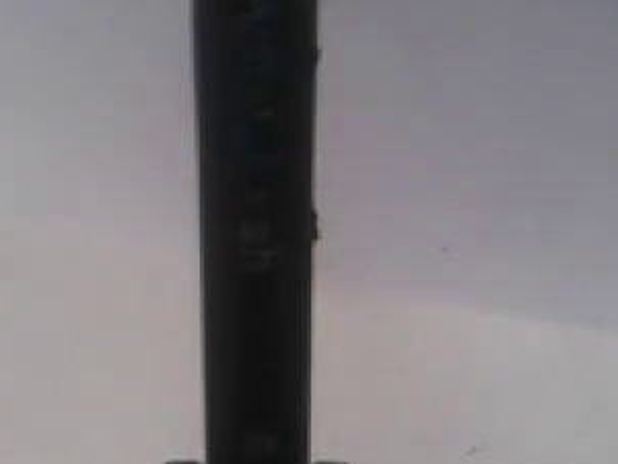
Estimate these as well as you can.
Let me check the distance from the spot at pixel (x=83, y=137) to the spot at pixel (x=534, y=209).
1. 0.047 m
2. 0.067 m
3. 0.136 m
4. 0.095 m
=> 2.
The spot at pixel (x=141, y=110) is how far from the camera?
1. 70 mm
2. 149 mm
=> 2.
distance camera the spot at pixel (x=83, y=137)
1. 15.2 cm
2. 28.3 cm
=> 1.
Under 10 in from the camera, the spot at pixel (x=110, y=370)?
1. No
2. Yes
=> 2.
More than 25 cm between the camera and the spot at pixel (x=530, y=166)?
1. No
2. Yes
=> 1.
